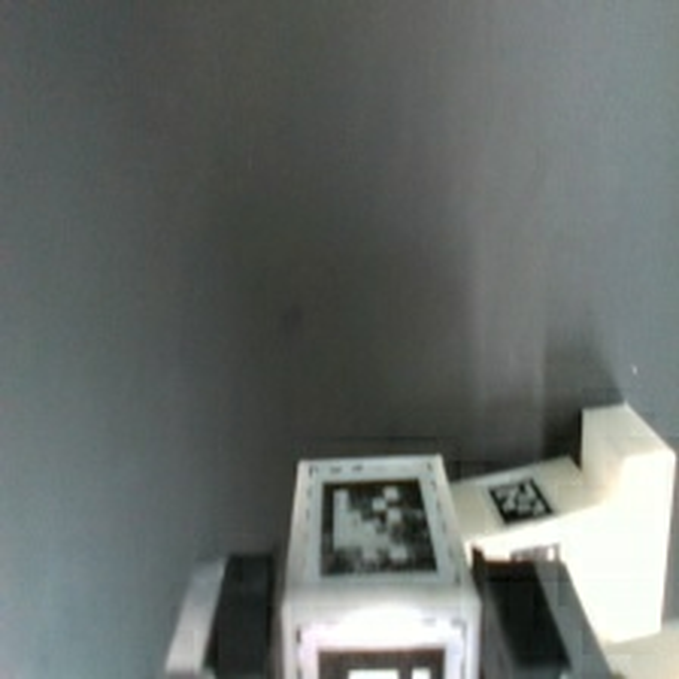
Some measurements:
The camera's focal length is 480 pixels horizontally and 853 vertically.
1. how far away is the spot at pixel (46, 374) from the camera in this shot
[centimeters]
About 18.9 centimeters
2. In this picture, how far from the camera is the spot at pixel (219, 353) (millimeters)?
About 194 millimeters
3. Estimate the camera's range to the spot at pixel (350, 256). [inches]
About 7.5 inches
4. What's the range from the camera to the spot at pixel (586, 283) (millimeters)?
About 202 millimeters
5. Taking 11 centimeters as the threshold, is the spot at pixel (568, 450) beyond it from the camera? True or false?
True
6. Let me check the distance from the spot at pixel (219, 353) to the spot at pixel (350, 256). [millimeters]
About 57 millimeters
